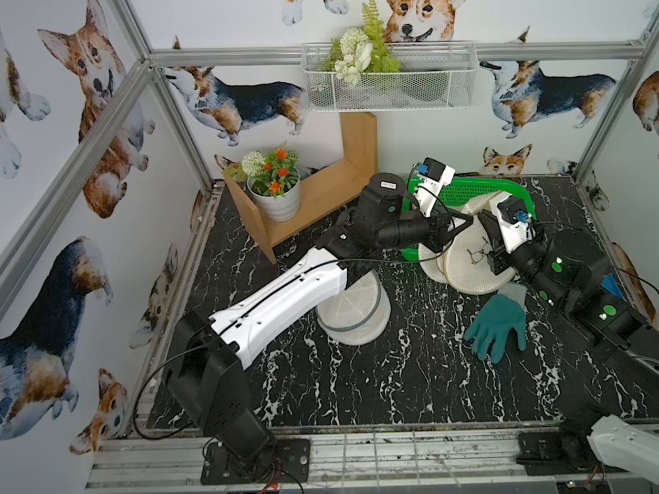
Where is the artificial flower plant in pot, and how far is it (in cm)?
(273, 178), 94.2 cm
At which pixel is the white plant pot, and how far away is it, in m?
(284, 207), 0.991 m
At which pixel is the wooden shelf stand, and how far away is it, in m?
(360, 145), 1.060 m
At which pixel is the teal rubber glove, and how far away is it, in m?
(503, 312), 0.952 m
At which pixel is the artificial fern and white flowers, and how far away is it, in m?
(357, 52), 0.804 m
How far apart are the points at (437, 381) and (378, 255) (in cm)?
41.7
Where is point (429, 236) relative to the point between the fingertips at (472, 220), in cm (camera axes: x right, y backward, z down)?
-8.4, 5.6, 2.5
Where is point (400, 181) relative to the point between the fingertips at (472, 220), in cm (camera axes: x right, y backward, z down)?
-13.5, 11.3, -6.1
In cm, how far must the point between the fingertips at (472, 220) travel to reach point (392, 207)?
19.6
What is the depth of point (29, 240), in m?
0.585
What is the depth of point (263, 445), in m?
0.645
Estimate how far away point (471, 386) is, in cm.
84.4
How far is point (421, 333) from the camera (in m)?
0.925
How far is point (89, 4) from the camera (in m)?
0.773
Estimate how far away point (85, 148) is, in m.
0.720
